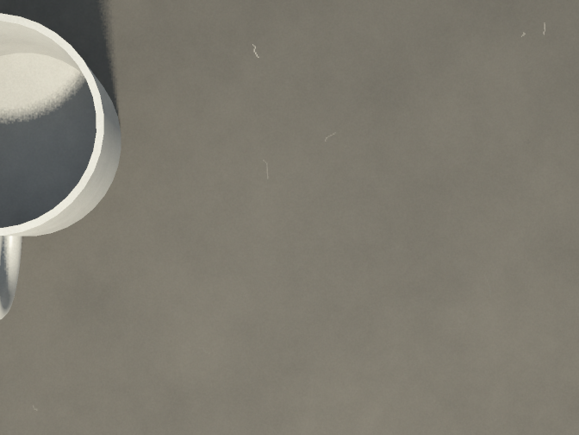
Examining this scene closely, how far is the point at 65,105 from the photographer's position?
592 millimetres

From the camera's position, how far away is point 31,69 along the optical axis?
59.1 centimetres

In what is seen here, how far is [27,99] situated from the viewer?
1.939 feet

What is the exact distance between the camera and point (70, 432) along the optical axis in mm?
593

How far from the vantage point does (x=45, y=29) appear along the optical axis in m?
0.505

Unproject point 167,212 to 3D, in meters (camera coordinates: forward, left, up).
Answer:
(0.598, 0.058, 0.002)

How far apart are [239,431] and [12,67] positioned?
20.1 cm

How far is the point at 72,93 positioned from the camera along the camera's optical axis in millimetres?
592

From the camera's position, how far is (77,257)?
59.5cm

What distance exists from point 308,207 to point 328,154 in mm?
27

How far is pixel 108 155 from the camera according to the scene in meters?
0.539

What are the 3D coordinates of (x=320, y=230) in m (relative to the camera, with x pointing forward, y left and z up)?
(0.602, -0.015, -0.006)

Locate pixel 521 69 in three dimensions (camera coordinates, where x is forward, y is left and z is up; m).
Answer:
(0.609, -0.111, 0.071)

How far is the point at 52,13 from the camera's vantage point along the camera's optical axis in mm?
596
